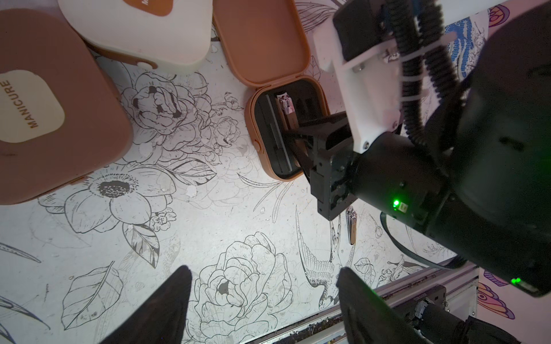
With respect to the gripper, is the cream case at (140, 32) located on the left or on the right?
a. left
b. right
a
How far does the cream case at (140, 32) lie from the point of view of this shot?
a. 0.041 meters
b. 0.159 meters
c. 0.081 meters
b
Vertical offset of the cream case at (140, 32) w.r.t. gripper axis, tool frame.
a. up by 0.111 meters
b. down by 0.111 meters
a
